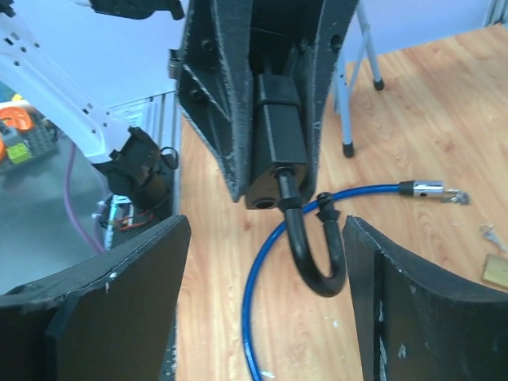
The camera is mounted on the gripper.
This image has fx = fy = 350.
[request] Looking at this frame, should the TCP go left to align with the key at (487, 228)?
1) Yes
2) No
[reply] 2
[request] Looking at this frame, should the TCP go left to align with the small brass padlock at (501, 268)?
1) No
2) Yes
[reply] 1
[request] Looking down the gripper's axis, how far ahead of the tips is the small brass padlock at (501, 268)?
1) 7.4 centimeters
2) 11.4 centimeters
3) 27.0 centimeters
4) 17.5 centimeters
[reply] 2
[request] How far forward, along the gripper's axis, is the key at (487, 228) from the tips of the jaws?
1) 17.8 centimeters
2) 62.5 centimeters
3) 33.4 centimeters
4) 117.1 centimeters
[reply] 1
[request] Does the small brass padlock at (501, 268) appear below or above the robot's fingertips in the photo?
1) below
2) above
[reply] 1
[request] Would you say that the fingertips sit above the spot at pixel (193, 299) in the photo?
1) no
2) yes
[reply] 2
